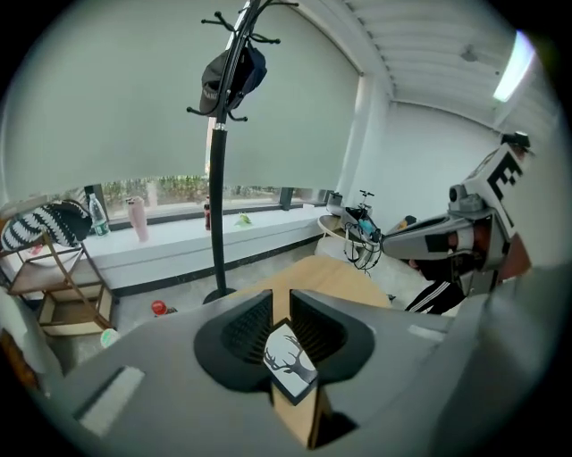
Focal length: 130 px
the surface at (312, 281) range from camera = 54 cm
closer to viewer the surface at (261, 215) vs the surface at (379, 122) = the surface at (261, 215)
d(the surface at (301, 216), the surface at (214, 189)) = 110 cm
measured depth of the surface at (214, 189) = 43 cm
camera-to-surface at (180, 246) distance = 71 cm
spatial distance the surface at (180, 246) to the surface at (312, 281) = 79 cm
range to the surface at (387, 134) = 182 cm
